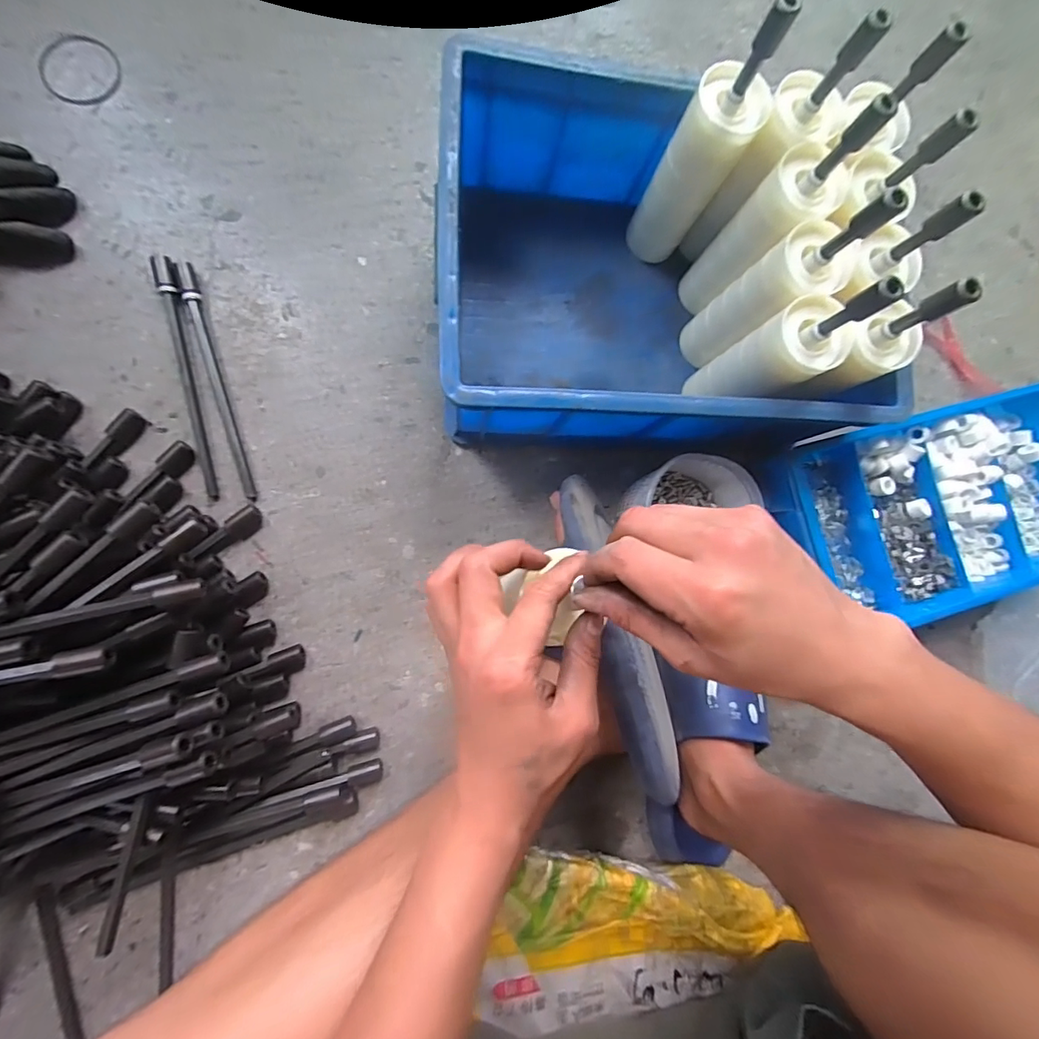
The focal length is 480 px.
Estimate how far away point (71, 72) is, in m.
0.478
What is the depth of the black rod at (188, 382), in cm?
46.1
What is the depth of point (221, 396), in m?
0.456
